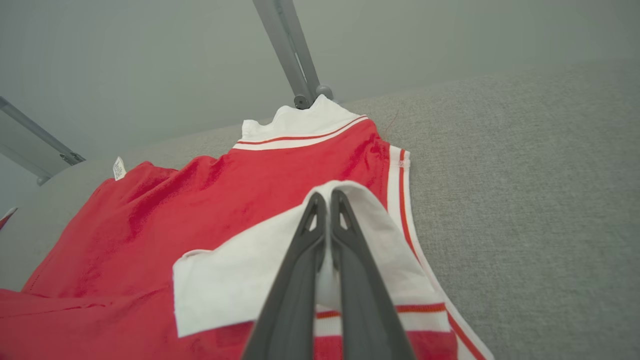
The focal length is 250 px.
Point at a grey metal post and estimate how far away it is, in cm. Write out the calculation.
Location: (293, 55)
Endpoints: (277, 56), (306, 44)
Span in pixels = sqrt((306 - 277)**2 + (56 - 44)**2) = 31 px
True span ~ 6.7 cm
Distance from the camera = focal length * true span / span in pixels = 250 * 6.7 / 31 = 54.0 cm
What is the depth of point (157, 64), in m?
0.548
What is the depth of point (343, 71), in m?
0.541
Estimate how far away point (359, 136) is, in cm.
23.2
